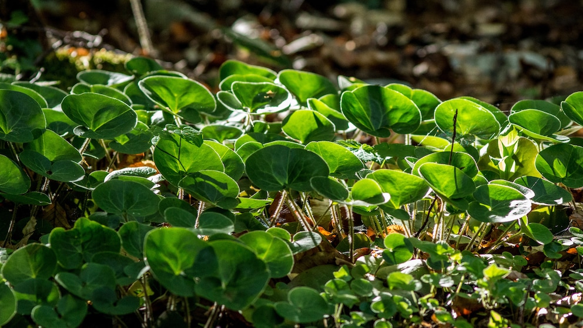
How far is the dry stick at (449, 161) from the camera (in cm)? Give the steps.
Opposite edges: (458, 110), (416, 237)
Actual span ≈ 9.9 cm
Span in the image = √((458 − 416)² + (237 − 110)²) = 134 px
Focal length ≈ 2990 px
Distance = focal length × actual span / span in the image = 2990 × 9.9 / 134 = 220.9 cm
